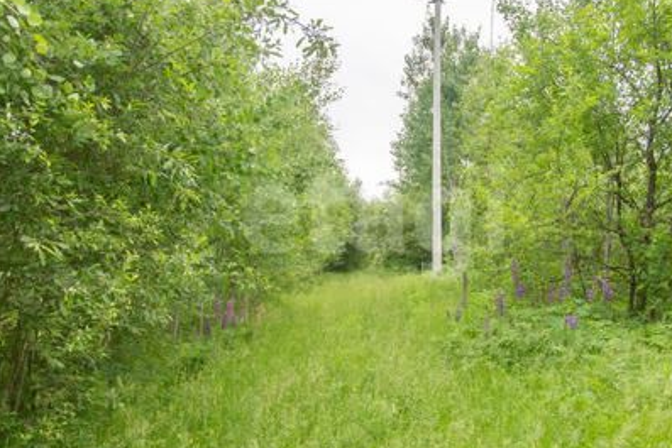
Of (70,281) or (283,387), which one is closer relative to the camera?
(70,281)

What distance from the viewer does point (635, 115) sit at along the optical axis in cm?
641

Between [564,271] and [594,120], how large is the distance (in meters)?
2.04

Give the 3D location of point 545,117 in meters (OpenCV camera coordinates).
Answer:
(2.68, -1.35, 7.23)

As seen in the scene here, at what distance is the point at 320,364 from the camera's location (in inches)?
248

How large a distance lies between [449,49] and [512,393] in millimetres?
23603

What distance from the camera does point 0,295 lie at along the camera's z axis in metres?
3.43

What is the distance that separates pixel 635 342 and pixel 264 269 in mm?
6268

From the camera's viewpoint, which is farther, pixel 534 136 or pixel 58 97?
pixel 534 136

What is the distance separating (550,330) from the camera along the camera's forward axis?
6056 millimetres

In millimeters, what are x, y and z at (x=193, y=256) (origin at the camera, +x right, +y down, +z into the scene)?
(-1020, 236, 4432)

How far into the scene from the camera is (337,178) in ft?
61.5

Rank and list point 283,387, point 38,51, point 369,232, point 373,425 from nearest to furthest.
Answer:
point 38,51, point 373,425, point 283,387, point 369,232

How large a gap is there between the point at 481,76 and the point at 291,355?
14082 mm

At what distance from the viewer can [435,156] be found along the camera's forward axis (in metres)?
14.3

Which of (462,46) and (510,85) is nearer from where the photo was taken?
(510,85)

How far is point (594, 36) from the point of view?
6487 millimetres

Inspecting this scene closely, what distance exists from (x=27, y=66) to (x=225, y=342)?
6.20m

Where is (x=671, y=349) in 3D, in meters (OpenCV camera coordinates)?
(3.04, 1.12, 5.08)

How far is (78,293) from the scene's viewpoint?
10.9ft

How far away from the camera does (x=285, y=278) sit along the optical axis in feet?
40.5

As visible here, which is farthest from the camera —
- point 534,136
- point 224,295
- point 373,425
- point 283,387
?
point 224,295

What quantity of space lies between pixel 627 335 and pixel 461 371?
1.68 m
